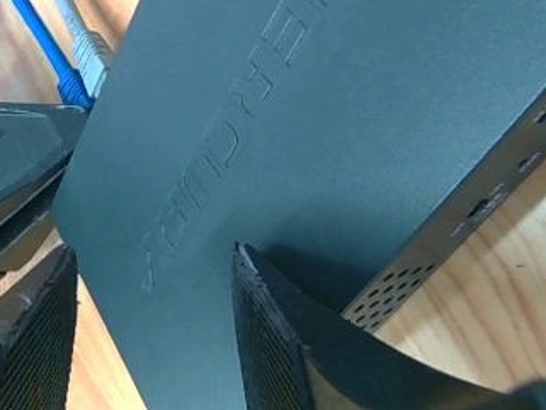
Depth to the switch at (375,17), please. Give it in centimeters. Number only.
12.4
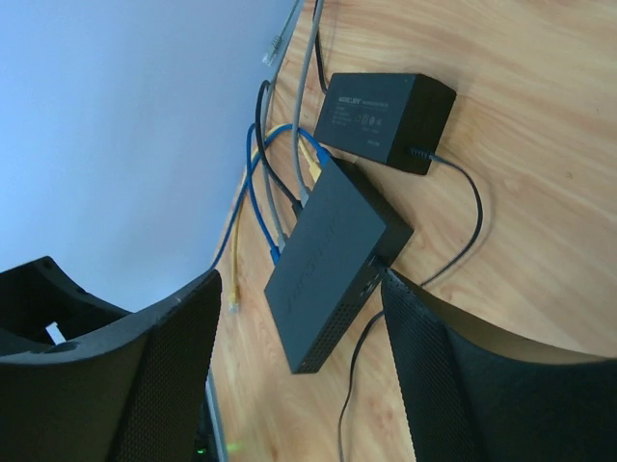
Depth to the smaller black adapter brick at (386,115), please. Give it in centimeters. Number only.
24.0
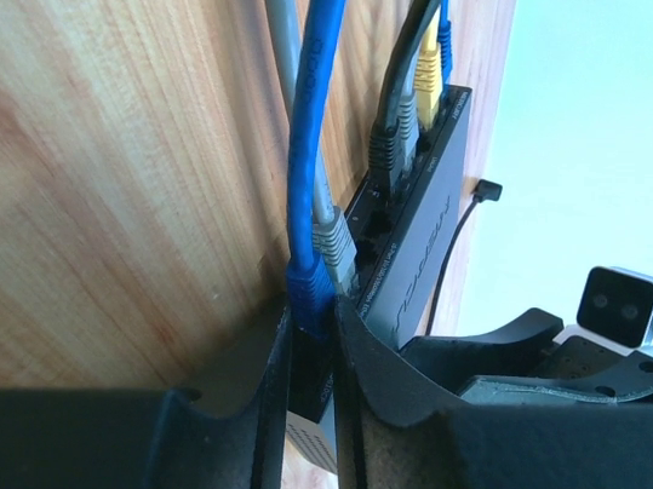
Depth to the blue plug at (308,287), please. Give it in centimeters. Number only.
12.8
